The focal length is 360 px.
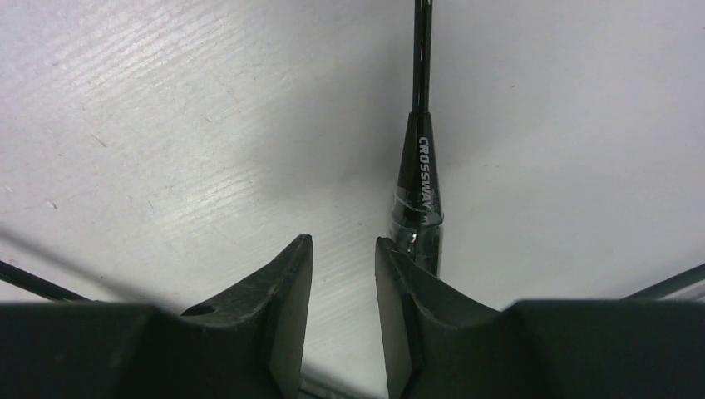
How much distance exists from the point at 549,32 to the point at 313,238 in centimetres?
14.3

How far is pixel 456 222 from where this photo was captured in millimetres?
193

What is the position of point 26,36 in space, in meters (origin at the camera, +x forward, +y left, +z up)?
(0.128, 0.116, 0.058)

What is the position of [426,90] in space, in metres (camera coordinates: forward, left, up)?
(0.151, -0.032, 0.046)

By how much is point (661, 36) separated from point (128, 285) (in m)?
0.281

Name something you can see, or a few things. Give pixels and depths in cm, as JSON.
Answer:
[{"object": "loose racket", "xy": [420, 179], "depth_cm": 15.5}]

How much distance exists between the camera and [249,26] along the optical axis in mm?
138

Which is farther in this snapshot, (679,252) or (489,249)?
(679,252)

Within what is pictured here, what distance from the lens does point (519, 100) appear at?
0.549ft

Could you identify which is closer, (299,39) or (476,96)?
(299,39)

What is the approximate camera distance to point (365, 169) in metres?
0.171

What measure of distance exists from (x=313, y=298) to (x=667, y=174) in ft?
0.689

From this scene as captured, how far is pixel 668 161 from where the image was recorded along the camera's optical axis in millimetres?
195

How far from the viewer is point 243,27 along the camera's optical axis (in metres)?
0.137

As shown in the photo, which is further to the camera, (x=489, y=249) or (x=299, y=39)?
(x=489, y=249)

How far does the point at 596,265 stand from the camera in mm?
223

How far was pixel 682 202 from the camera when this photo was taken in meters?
0.210

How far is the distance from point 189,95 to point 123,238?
0.077 metres
